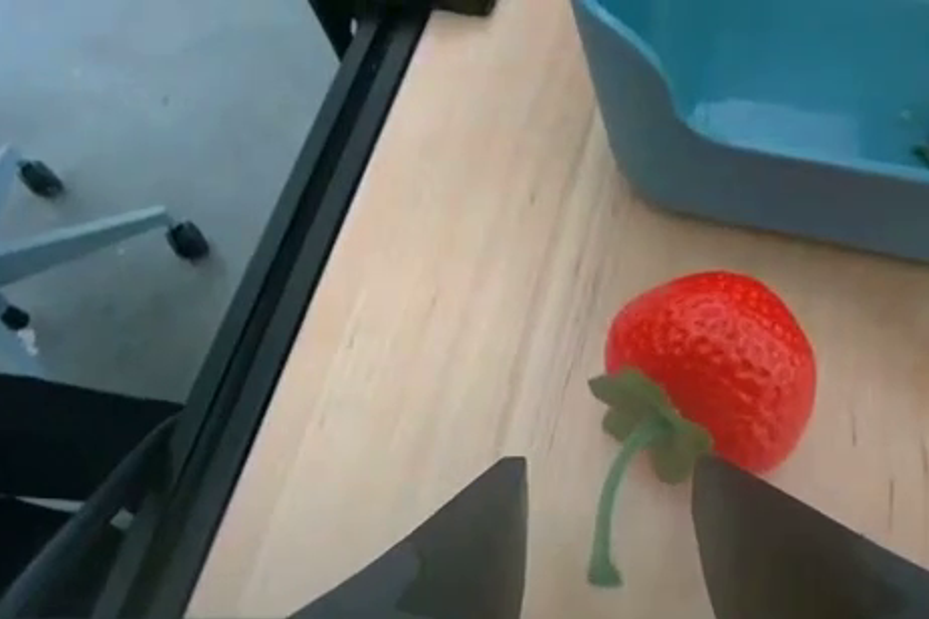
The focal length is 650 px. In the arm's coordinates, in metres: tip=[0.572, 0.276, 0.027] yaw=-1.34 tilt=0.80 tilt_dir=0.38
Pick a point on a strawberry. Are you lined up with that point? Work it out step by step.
Strawberry: pixel (710, 376)
Spot straight below the gripper: (630, 513)
Offset right in the picture ≈ 0.016 m
Offset up in the picture ≈ 0.017 m
Picture right, in the arm's axes = (cos(yaw), sin(yaw)) = (cos(-1.34), sin(-1.34)) = (0.229, -0.973)
Picture up, in the arm's axes = (-sin(yaw), cos(yaw)) = (0.973, 0.229)
Move = offset right × picture right + offset up × picture up = 0.016 × (0.229, -0.973) + 0.017 × (0.973, 0.229) = (0.020, -0.012) m
Goal = tip + move = (0.572, 0.276) + (0.020, -0.012) = (0.592, 0.264) m
Distance to move = √(0.020² + (-0.012)²) = 0.023 m
Lined up (within 0.02 m)? 0.023 ≥ 0.02, so no
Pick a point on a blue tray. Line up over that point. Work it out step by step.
Blue tray: pixel (803, 121)
Spot straight below the gripper: (630, 513)
Offset right in the picture ≈ 0.048 m
Offset up in the picture ≈ 0.098 m
Picture right, in the arm's axes = (cos(yaw), sin(yaw)) = (cos(-1.34), sin(-1.34)) = (0.229, -0.973)
Picture up, in the arm's axes = (-sin(yaw), cos(yaw)) = (0.973, 0.229)
Move = offset right × picture right + offset up × picture up = 0.048 × (0.229, -0.973) + 0.098 × (0.973, 0.229) = (0.106, -0.024) m
Goal = tip + move = (0.572, 0.276) + (0.106, -0.024) = (0.678, 0.252) m
Distance to move = √(0.106² + (-0.024)²) = 0.109 m
Lined up already (within 0.02 m)? 0.109 ≥ 0.02, so no
